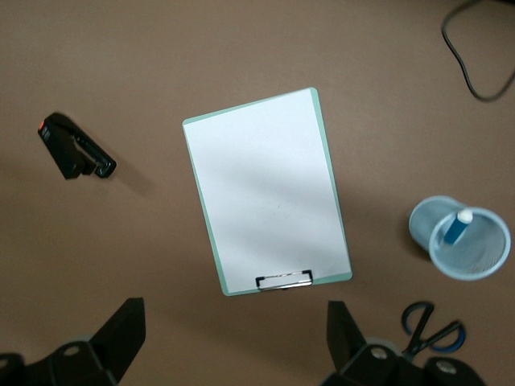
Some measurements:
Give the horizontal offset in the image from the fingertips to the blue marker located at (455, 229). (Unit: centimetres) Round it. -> right 26 centimetres
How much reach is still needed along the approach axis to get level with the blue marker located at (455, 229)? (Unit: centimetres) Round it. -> 22 centimetres
